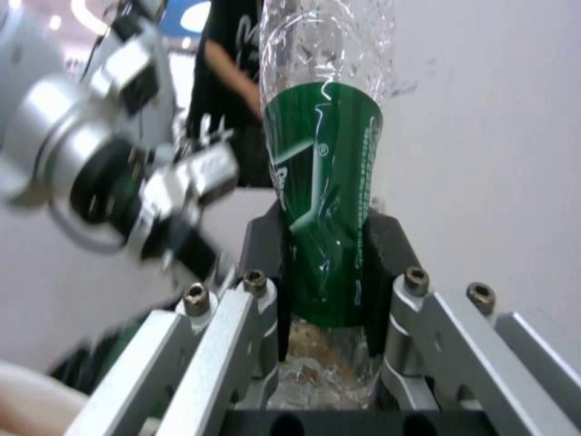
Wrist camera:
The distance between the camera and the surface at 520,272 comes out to 53.2 centimetres.
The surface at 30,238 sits 73.1 centimetres from the camera.
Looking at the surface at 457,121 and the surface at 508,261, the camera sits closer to the surface at 508,261.
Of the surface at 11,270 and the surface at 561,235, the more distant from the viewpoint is the surface at 11,270.
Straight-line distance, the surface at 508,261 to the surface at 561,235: 9.4 centimetres.
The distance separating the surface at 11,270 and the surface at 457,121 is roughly 110.9 centimetres.
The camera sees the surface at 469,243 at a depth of 63.8 centimetres.
